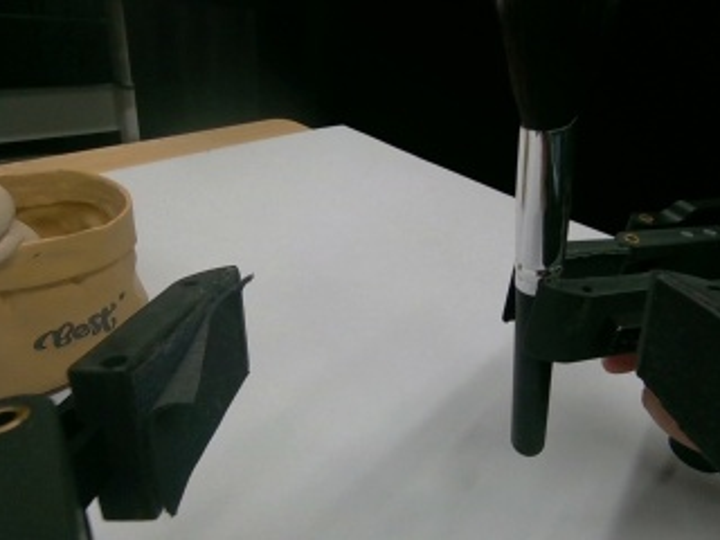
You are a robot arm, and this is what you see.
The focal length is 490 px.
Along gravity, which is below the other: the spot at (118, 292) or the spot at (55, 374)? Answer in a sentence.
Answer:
It's the spot at (55, 374).
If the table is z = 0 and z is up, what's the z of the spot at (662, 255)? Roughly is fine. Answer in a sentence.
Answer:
Its height is 11cm.
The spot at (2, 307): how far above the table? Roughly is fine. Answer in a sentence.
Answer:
Its height is 5cm.
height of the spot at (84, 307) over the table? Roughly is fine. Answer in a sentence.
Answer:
It's 4cm up.
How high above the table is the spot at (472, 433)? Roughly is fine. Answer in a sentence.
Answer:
It's 0cm up.
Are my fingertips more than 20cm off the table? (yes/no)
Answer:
No.
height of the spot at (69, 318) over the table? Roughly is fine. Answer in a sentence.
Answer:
It's 4cm up.
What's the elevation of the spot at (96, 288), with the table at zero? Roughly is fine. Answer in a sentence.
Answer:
It's 5cm up.
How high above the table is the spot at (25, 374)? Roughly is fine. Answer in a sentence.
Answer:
Its height is 2cm.
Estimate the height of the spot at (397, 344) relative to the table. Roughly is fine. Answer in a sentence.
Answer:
Its height is 0cm.
